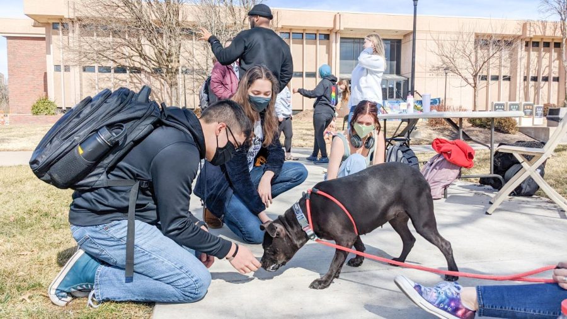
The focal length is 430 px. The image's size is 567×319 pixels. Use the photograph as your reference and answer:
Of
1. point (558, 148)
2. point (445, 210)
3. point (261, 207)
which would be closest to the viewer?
point (261, 207)

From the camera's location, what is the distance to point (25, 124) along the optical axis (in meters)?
24.0

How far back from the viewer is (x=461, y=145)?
5137mm

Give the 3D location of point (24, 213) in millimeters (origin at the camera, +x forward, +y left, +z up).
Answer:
(4988, 3007, -625)

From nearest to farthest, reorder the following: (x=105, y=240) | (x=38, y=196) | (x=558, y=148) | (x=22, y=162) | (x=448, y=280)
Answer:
(x=105, y=240), (x=448, y=280), (x=38, y=196), (x=22, y=162), (x=558, y=148)

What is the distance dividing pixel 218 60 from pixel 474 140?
3938 millimetres

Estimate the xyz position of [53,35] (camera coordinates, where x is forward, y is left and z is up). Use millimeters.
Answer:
(32469, 17387, 9347)

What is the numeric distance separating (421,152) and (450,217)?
622cm

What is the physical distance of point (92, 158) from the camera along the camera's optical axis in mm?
2217

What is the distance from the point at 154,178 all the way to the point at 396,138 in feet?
18.8

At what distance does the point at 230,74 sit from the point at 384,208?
2.67 metres

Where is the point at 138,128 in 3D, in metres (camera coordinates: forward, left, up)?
(2.33, 0.79, 0.17)

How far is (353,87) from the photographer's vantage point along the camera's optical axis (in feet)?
22.1

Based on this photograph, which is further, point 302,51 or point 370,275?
point 302,51

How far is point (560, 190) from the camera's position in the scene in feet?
19.2

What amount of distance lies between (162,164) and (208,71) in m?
26.3

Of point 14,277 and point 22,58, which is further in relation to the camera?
point 22,58

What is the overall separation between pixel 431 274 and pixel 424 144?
37.4 ft

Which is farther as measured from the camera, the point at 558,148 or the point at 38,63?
the point at 38,63

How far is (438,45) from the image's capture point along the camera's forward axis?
35219mm

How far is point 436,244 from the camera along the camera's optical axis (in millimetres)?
3006

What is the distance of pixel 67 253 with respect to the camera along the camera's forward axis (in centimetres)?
361

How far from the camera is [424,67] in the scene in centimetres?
3731
